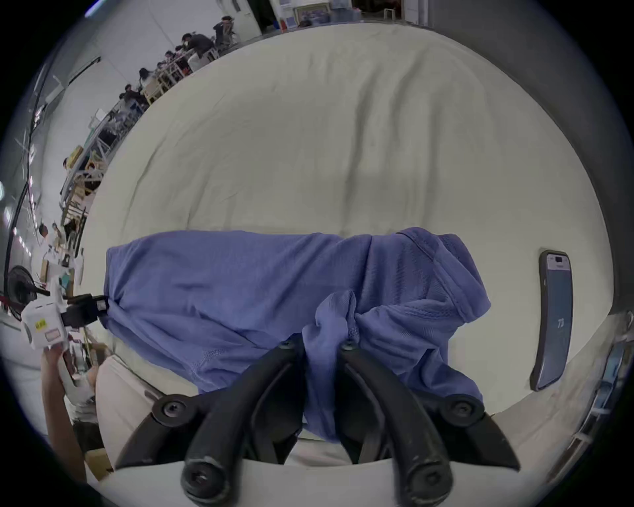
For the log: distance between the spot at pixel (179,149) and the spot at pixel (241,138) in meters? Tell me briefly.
The distance is about 0.167 metres.
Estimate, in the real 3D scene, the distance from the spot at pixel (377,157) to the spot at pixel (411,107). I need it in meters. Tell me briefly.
Approximately 0.118 metres.
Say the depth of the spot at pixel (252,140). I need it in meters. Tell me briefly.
0.206 metres from the camera.
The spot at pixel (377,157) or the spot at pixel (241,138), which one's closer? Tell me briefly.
I'd say the spot at pixel (377,157).
